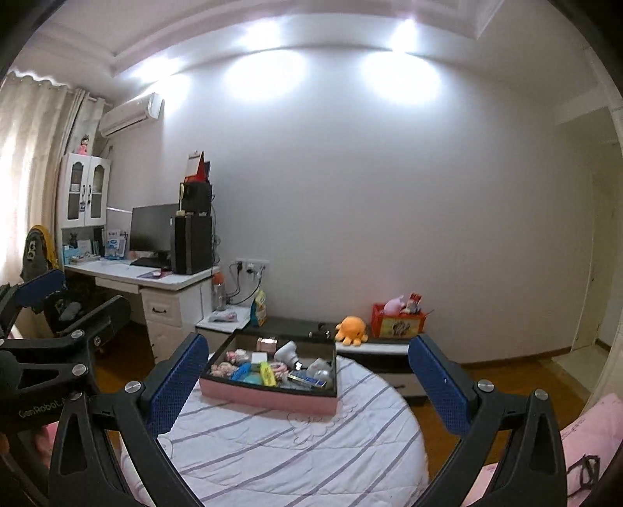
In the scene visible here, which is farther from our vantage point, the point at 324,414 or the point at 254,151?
the point at 254,151

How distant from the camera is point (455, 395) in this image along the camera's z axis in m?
0.070

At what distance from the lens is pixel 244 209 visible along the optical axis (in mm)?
1587

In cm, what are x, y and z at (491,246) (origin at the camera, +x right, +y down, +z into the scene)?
(139.3, -16.1, 141.1)

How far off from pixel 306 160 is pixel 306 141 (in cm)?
14.2

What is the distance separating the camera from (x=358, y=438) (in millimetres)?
333

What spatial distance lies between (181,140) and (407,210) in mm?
1815

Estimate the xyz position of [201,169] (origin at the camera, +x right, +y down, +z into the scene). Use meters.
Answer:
(-0.679, -0.635, 1.354)

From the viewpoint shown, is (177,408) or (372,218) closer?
(177,408)

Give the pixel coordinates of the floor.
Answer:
(506, 374)

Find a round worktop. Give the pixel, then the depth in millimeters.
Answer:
(292, 448), 312 millimeters

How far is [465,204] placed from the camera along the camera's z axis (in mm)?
1397

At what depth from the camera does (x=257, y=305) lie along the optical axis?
1484 millimetres

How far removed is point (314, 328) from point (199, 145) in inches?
62.90

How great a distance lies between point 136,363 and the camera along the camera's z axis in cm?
141.3

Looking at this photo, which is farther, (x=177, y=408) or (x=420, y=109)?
(x=420, y=109)

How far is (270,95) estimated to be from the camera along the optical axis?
1.436 meters

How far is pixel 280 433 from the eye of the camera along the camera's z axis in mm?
343

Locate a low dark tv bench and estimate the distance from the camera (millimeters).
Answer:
[295,325], 1543 millimeters

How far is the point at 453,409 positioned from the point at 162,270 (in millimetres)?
1677
